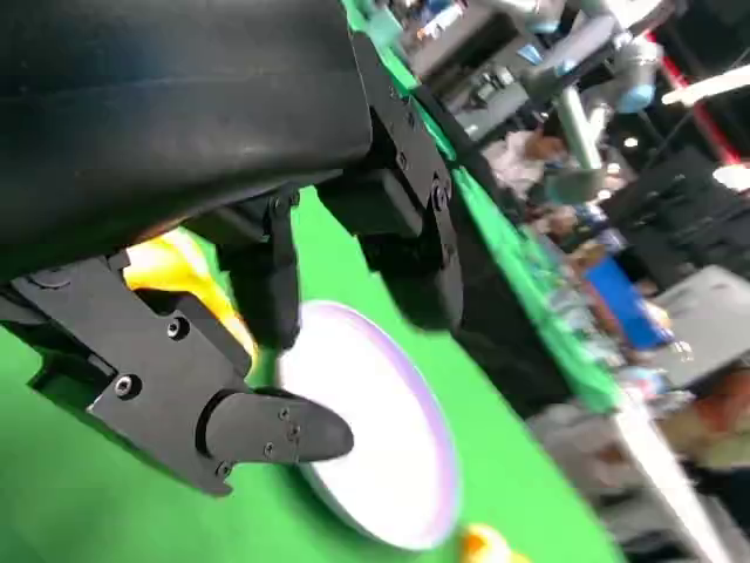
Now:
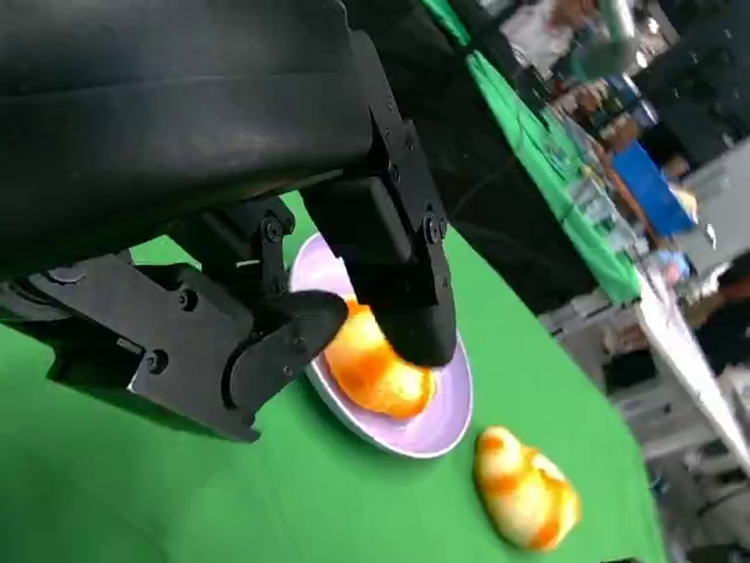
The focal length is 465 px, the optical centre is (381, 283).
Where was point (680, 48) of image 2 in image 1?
[639, 185]
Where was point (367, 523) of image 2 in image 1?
out of view
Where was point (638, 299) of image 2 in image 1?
[614, 410]
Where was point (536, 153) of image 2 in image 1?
[515, 260]
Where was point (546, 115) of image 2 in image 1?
[524, 230]
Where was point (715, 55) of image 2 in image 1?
[670, 193]
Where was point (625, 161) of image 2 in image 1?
[597, 275]
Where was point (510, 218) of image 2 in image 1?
[490, 321]
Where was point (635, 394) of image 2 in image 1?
[618, 516]
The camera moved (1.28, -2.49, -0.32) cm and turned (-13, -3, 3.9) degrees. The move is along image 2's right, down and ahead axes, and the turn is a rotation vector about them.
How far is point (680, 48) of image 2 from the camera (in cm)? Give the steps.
Match in image 1: (639, 185)
Lens distortion: small
Without the rotation = (639, 185) rotated by (13, 3, -3.9) degrees = (684, 41)
Parallax in y = 41 - 48 = -7 px, too small to triangulate
Depth by eye ≈ 222.7 cm
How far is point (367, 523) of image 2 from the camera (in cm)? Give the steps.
Match in image 1: out of view, so can't triangulate
Depth by eye ≈ 28.7 cm
